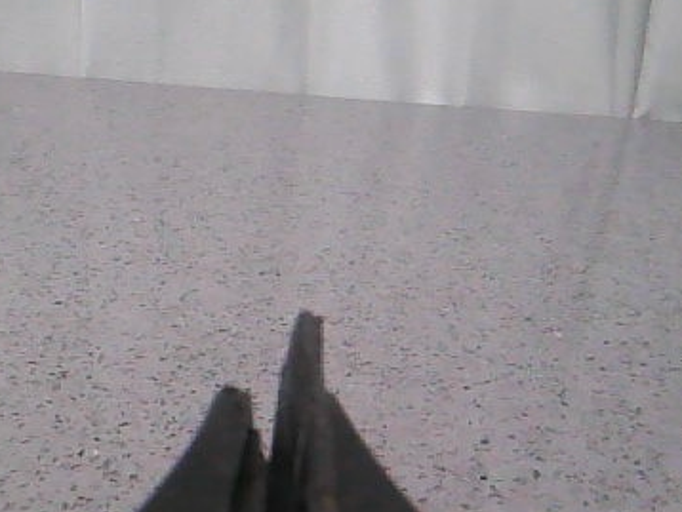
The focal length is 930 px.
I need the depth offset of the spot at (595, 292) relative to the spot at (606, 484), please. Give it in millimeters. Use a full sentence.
The additional distance from the camera to the spot at (595, 292), beyond the spot at (606, 484), is 138 mm.
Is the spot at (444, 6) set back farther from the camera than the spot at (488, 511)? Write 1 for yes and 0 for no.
1
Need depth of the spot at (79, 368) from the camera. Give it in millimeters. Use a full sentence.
Along the camera's viewing axis, the spot at (79, 368) is 320 mm out.
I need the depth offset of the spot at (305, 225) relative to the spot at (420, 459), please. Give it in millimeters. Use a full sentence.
The front-to-back separation from the spot at (420, 459) back to the spot at (305, 225) is 184 mm.
